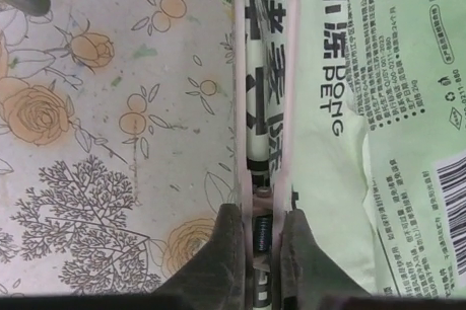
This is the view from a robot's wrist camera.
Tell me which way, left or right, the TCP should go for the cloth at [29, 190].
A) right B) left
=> B) left
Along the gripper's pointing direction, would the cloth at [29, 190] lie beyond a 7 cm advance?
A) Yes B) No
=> B) No
